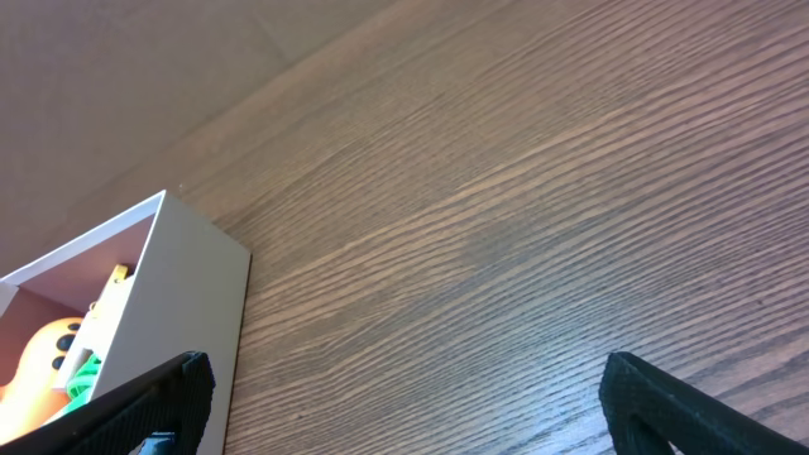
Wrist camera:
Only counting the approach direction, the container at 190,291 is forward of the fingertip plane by seventeen centimetres.
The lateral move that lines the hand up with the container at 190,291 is fifteen centimetres left.
